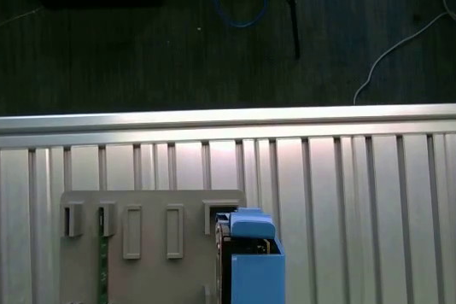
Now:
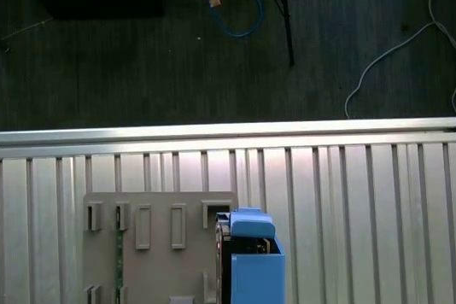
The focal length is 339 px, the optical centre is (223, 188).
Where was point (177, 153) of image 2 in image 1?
[173, 143]
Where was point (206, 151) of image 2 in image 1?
[208, 142]
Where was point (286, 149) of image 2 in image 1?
[303, 139]
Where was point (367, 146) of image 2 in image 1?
[398, 136]
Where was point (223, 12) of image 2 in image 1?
[224, 1]
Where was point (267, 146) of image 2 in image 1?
[281, 136]
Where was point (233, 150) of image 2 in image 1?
[240, 141]
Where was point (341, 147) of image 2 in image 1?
[367, 137]
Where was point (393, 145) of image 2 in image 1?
[428, 135]
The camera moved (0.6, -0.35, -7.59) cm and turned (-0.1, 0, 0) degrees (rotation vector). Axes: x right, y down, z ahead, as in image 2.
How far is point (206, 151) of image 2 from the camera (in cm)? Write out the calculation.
Match in image 1: (208, 142)
Lens distortion: small
With the camera's turn undone = (208, 142) rotated by (0.1, 0, 0) degrees = (208, 141)
Parallax in y = 141 − 151 = -10 px
Pixels from centre = 141 − 188 = -47 px
Depth = (focal length × move down − pixels from centre × move ahead) ÷ parallax = (339 × (-0.35) − (-47) × (-7.59)) ÷ (-10) = (-118.65 − 356.73) ÷ (-10) = -475.38 ÷ (-10) = 47.5 cm
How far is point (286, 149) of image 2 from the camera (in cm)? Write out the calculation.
Match in image 1: (303, 139)
Lens distortion: small
With the camera's turn undone = (303, 139) rotated by (0.1, 0, 0) degrees = (303, 138)
Parallax in x = 303 − 286 = 17 px
Pixels from centre = 303 − 223 = 80 px
Depth = (focal length × move right − pixels from centre × move ahead) ÷ parallax = (339 × 0.6 − 80 × (-7.59)) ÷ 17 = (203.4 − (-607.2)) ÷ 17 = 810.6 ÷ 17 = 47.7 cm
